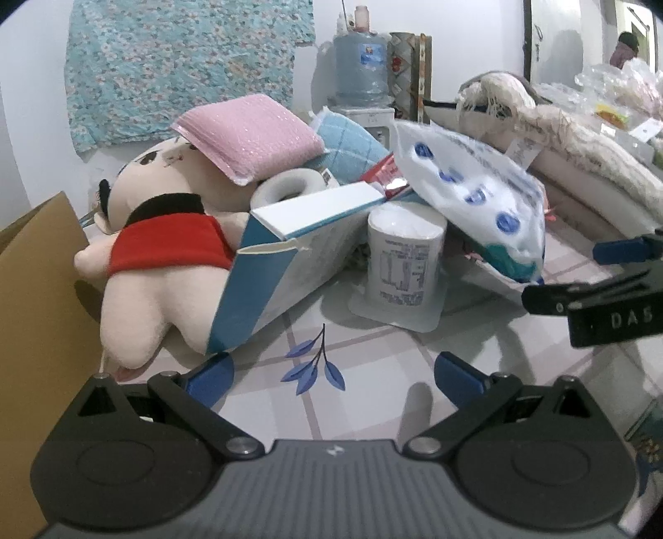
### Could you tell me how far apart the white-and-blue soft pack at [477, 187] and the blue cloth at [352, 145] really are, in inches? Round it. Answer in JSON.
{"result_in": 5}

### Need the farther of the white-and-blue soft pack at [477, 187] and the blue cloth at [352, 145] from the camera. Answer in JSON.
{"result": "blue cloth"}

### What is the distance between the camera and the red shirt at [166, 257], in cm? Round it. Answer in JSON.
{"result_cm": 16}

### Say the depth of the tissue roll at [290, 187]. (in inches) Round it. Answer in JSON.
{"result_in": 8}

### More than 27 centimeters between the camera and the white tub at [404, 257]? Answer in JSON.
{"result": false}

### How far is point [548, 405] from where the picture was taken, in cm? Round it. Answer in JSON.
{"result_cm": 7}

